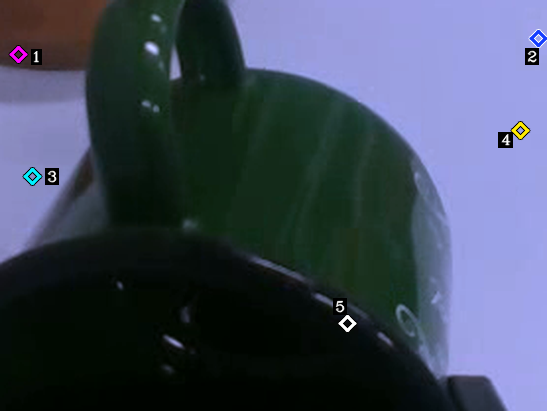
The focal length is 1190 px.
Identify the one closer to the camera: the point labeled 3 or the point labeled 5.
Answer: The point labeled 5.
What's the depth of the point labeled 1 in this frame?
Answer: Approx. 40.0cm.
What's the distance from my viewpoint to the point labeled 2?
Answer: Approx. 41.8cm.
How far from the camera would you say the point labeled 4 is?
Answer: Approx. 39.9cm.
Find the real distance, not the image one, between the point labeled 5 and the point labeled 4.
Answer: Approx. 27.0cm.
